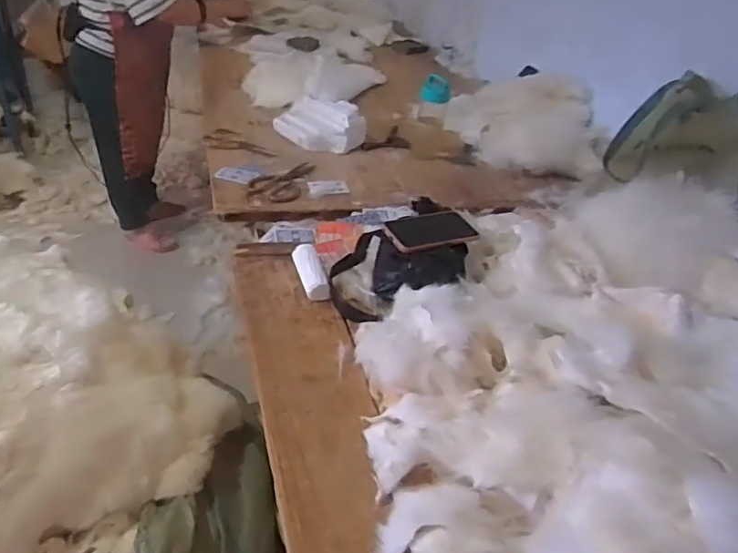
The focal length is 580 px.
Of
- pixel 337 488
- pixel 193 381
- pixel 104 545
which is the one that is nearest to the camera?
pixel 337 488

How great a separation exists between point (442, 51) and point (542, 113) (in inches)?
45.20

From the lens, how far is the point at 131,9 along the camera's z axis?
2.027 meters

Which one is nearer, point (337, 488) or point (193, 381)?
point (337, 488)

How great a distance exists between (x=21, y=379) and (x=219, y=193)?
21.43 inches

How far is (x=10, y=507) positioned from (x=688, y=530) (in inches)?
35.02

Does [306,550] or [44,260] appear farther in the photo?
[44,260]

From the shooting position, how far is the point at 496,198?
147.5 centimetres

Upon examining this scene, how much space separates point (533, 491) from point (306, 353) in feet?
1.150

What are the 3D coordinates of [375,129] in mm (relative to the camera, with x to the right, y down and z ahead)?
(13, -410, 1613)

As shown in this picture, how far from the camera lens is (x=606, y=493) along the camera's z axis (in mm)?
594

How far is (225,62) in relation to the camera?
2.048 metres

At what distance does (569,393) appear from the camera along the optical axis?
703 mm

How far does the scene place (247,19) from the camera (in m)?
2.271

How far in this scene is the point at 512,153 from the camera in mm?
1626

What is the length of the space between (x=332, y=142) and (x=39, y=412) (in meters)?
0.890

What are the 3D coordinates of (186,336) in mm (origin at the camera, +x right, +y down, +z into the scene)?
(-737, 241, 2260)

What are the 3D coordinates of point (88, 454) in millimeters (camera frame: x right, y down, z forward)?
(-473, 299, 928)

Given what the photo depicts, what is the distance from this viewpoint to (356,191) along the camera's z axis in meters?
1.307

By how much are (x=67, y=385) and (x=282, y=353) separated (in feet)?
1.416

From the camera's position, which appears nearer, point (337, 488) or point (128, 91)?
point (337, 488)

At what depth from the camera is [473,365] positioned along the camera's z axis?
2.705 feet

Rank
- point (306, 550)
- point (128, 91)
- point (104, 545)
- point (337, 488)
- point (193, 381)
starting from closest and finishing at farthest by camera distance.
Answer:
point (306, 550) < point (337, 488) < point (104, 545) < point (193, 381) < point (128, 91)
